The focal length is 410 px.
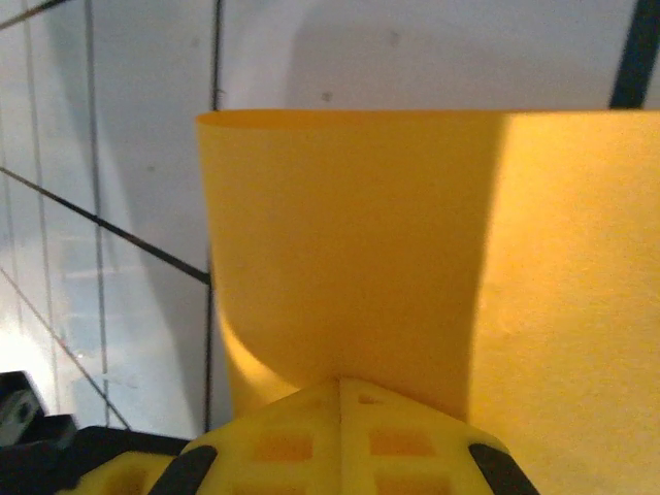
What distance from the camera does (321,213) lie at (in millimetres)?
85

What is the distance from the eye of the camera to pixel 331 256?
8.6 centimetres

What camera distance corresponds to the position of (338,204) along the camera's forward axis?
0.081 meters

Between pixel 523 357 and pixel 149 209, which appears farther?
pixel 149 209

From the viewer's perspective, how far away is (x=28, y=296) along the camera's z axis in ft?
1.056

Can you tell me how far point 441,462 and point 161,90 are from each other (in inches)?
5.45

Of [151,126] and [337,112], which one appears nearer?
[337,112]

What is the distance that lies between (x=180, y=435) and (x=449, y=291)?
0.139 meters

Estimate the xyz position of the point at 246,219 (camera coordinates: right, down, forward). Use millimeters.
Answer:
(-21, -8, 103)

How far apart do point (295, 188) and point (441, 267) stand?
3.6 centimetres

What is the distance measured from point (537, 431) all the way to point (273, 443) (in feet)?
0.145

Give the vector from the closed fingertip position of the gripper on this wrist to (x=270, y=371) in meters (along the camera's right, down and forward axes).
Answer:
(-0.018, -0.002, 0.018)

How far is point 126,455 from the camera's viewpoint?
109 mm

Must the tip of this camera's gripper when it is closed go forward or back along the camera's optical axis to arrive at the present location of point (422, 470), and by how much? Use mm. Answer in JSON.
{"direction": "back", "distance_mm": 36}

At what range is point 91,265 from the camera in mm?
210

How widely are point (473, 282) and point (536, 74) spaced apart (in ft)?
0.109

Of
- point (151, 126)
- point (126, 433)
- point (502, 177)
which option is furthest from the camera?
point (151, 126)

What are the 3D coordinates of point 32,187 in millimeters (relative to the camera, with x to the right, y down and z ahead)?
(-201, -44, 272)

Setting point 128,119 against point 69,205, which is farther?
point 69,205

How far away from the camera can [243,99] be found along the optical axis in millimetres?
109

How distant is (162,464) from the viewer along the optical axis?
0.110 meters

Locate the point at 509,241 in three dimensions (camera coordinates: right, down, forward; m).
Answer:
(0.028, -0.002, 0.063)

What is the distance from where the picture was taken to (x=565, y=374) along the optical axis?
0.208 ft

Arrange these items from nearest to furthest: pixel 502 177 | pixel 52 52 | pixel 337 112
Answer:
pixel 502 177 < pixel 337 112 < pixel 52 52

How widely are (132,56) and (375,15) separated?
112 mm

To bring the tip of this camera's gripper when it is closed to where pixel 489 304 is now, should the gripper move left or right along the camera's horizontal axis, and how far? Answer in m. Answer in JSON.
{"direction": "right", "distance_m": 0.024}

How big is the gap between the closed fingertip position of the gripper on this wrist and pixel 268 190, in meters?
0.051
